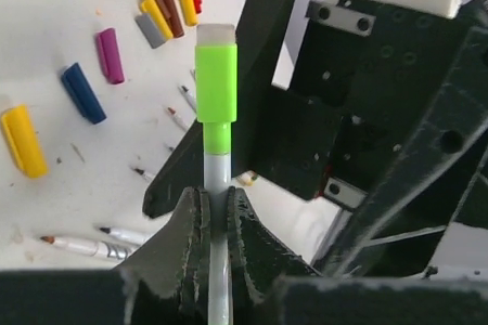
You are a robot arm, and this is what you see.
The direct distance between the pen at (84, 246) and the yellow cap at (21, 137) works out to 2.9 inches.
The longest side of the yellow cap at (21, 137) is approximately 1.6 inches.
Of the yellow cap at (21, 137) and the blue cap at (74, 80), the shallower in depth is the yellow cap.
